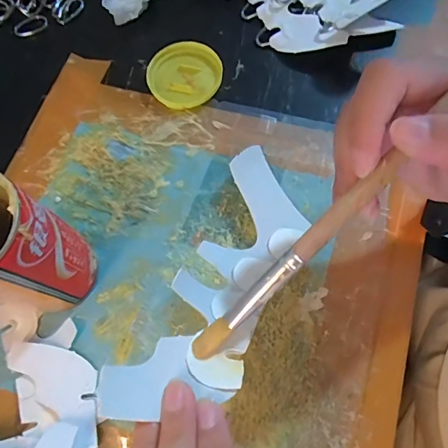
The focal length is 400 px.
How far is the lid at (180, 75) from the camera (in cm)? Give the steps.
Edges: (146, 75), (223, 75)
Physical span ~ 6.9 cm
Span in the image = 223 - 146 = 77 px
Depth = focal length * physical span / span in the image = 400 * 6.9 / 77 = 35.8 cm
